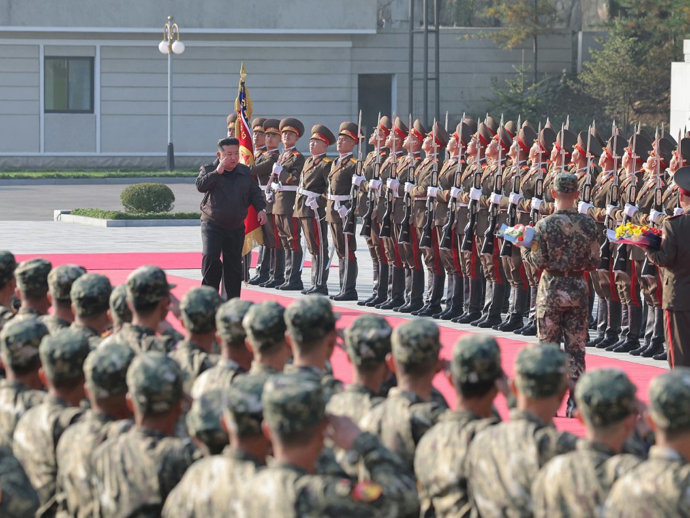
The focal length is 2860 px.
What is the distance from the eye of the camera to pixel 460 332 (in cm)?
2571

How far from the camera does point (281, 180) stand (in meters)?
31.3

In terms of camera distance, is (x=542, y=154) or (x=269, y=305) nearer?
(x=269, y=305)

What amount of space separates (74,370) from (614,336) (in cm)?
1452

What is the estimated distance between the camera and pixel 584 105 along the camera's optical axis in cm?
7935

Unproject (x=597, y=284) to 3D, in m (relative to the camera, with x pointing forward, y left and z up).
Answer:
(24.70, -2.18, -0.22)

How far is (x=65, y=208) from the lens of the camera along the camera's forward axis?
172ft

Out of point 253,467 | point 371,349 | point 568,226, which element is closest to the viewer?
point 253,467

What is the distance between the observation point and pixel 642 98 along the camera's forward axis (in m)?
76.9

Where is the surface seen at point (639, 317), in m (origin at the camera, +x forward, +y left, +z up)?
(24.00, -2.47, -0.49)

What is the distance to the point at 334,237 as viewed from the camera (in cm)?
2984

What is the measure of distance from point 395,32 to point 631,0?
21.6ft

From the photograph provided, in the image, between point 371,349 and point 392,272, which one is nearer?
point 371,349

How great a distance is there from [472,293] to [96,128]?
48.9m

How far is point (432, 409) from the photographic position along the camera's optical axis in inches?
395

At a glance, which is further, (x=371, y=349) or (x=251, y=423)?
(x=371, y=349)

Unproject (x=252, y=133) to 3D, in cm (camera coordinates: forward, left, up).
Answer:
(3190, 103, 140)

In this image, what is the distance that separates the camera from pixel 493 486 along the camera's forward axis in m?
9.13

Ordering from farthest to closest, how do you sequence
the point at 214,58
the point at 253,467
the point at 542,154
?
the point at 214,58, the point at 542,154, the point at 253,467

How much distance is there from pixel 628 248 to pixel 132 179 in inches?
1775

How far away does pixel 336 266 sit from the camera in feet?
119

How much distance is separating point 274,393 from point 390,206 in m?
20.6

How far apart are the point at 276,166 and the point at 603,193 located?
7356 millimetres
